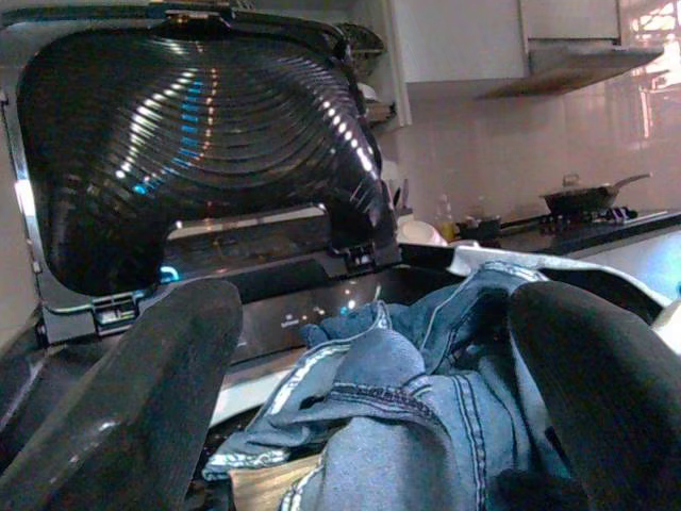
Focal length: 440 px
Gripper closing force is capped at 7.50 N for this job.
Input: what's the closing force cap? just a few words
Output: 7.50 N
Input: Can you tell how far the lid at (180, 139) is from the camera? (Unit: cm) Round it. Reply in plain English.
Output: About 50 cm from the camera.
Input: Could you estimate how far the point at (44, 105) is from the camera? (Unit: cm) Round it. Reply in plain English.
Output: Somewhere near 47 cm.
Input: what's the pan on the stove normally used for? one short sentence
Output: It's used for cooking food on a stove.
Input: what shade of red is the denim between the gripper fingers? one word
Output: Blue
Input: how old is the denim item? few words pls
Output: Can't tell from the photo
